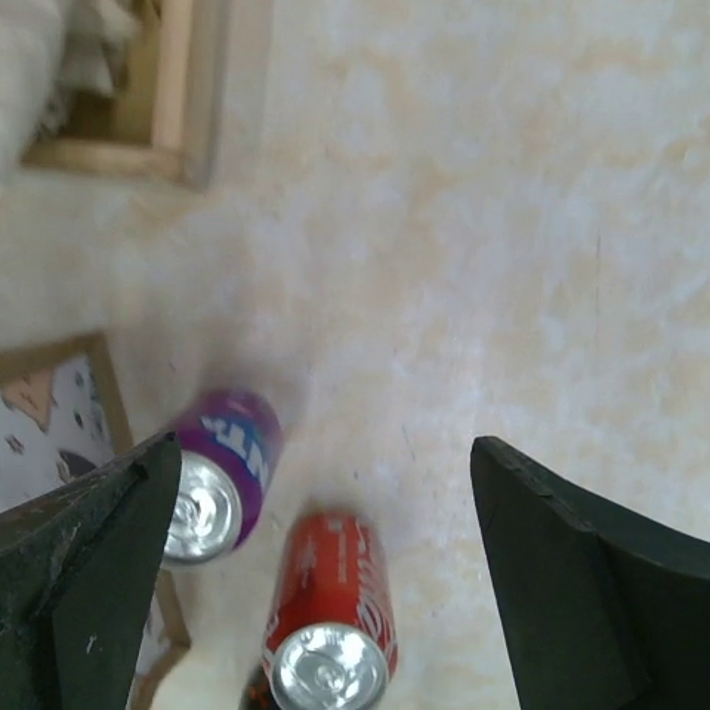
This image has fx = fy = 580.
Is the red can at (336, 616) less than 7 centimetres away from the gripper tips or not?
no
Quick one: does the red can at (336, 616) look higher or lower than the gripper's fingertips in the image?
lower
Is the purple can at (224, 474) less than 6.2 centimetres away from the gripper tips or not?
no
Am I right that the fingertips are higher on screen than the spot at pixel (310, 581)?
yes
